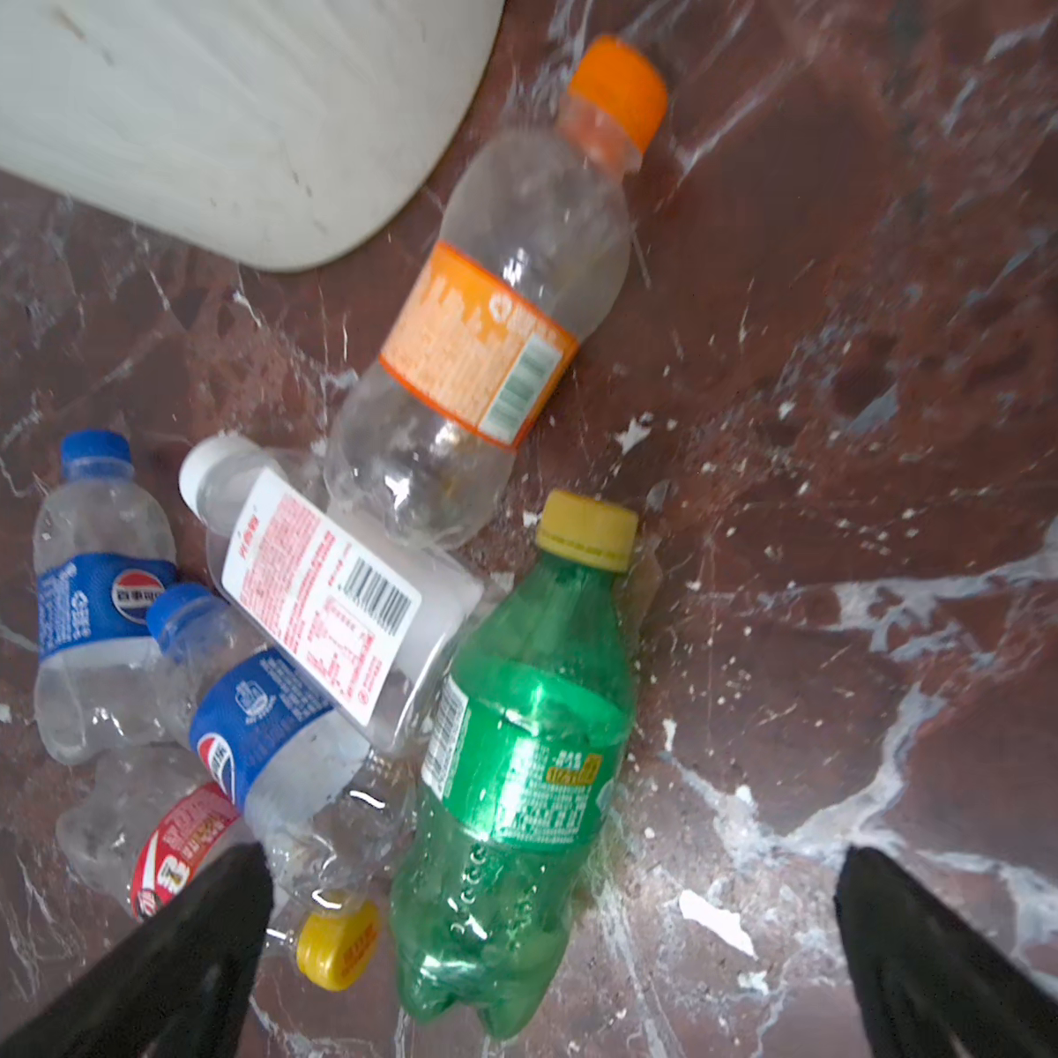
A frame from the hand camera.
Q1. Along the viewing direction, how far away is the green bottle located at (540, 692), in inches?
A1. 6.8 in.

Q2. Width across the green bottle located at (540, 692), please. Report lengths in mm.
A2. 56 mm.

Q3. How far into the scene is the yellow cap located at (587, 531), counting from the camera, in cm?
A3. 17.6 cm.

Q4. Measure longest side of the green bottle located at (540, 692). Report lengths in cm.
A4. 14.8 cm.

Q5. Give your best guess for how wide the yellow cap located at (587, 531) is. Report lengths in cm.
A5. 1.8 cm.

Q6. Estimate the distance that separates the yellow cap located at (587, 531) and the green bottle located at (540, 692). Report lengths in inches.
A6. 1.8 in.

